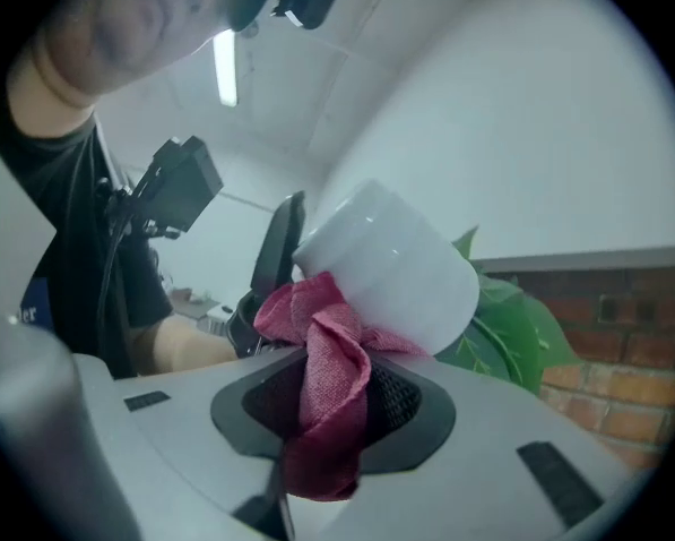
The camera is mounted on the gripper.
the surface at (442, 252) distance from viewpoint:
0.09 metres
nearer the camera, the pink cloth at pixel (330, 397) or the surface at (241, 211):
the pink cloth at pixel (330, 397)
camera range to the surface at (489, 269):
0.28 metres
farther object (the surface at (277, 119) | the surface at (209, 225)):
the surface at (209, 225)
